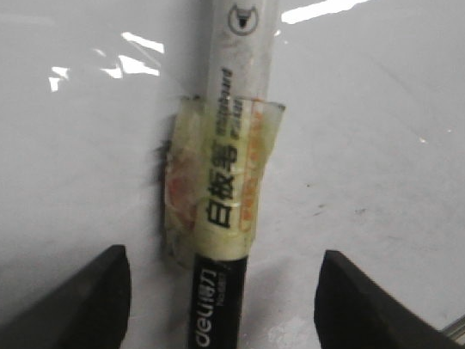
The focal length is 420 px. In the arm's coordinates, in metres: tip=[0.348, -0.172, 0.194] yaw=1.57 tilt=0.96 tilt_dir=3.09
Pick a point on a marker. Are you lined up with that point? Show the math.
Marker: pixel (228, 185)
Where the gripper would land if lowered vertically: (222, 278)
Error right in the picture ≈ -0.003 m
Error up in the picture ≈ 0.009 m
Picture right, in the arm's axes = (cos(yaw), sin(yaw)) = (cos(1.57), sin(1.57)) = (0.001, 1.000)
Picture up, in the arm's axes = (-sin(yaw), cos(yaw)) = (-1.000, 0.001)
Move = error right × picture right + error up × picture up = -0.003 × (0.001, 1.000) + 0.009 × (-1.000, 0.001) = (-0.009, -0.003) m
Goal = tip + move = (0.348, -0.172) + (-0.009, -0.003) = (0.339, -0.175) m
Distance to move = √((-0.009)² + (-0.003)²) = 0.009 m
Lined up (within 0.02 m)? 0.009 < 0.02, so yes
